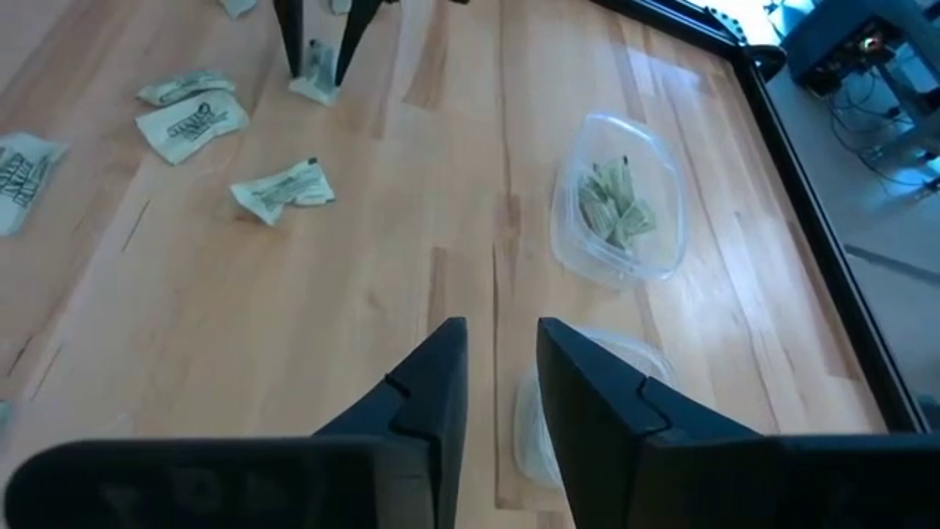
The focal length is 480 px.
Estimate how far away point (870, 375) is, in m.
0.412
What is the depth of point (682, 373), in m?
0.341
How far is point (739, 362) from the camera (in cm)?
36.8
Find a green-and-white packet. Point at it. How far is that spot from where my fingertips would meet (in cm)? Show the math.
Where the fingertips would meet: pixel (513, 342), depth ~ 10.9 cm
Green-and-white packet: pixel (181, 127), depth ~ 28.7 cm
Forward = object depth - fingertip depth = 28.7 - 10.9 = 17.8 cm
Right of the fingertips ~ -18.3 cm
Down from the fingertips ~ -9.9 cm
Total distance = sqrt(forward**2 + right**2 + down**2) = sqrt(17.8**2 + (-18.3)**2 + (-9.9)**2) = 27.4 cm
